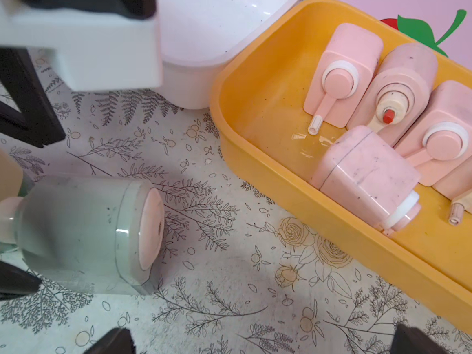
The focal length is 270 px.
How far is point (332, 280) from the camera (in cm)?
24.3
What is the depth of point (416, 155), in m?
0.269
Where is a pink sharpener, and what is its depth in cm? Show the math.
Position in the image: (365, 177)
Opposite edges: (328, 148), (419, 211)
Size in pixels = √((419 − 328)² + (211 − 148)²) = 111 px
Real size ≈ 7.8 cm
Depth = focal length × real size / size in pixels = 270 × 7.8 / 111 = 19.0 cm
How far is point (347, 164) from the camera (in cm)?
20.0
